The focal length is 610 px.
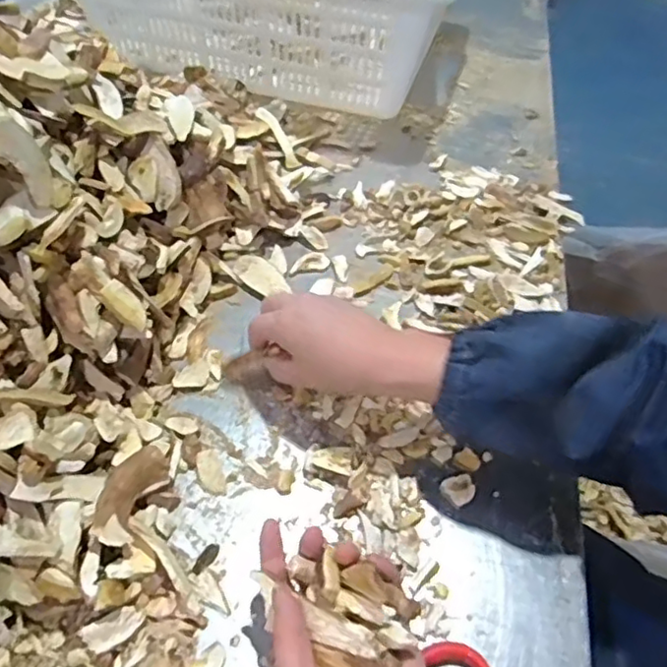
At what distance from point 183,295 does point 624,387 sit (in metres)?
0.352

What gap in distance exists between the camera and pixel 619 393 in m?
0.396

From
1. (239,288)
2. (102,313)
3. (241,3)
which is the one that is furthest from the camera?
(241,3)

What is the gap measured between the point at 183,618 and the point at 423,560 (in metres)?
0.161

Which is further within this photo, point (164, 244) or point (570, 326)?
point (164, 244)

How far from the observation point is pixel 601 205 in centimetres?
182.5

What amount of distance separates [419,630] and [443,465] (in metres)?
0.116

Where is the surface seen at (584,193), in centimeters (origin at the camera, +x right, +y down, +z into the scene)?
(74.3, -42.2, 183.7)

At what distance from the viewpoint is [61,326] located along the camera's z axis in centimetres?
42.6

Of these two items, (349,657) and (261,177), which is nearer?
(349,657)

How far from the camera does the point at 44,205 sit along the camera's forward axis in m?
0.406

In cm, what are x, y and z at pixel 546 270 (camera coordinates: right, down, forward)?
(20.9, -6.5, 61.7)

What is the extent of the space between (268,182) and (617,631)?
465 mm

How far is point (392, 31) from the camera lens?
676 mm

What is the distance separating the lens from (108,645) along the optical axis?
15.05 inches

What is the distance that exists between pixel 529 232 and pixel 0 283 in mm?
493

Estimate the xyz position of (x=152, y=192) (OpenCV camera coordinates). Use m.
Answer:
(-0.163, -0.128, 0.533)

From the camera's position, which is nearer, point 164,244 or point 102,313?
point 102,313

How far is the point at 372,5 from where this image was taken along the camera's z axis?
65.2cm

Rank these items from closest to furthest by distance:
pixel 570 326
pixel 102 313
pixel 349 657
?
1. pixel 349 657
2. pixel 570 326
3. pixel 102 313

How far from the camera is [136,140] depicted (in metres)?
0.516

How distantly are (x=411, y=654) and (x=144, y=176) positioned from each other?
41.6 cm

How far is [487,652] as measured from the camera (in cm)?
41.0
